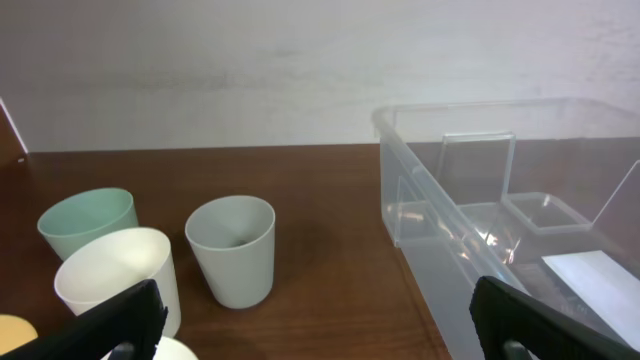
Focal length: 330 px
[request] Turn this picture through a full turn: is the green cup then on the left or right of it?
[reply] left
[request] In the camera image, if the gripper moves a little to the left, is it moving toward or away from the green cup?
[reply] toward
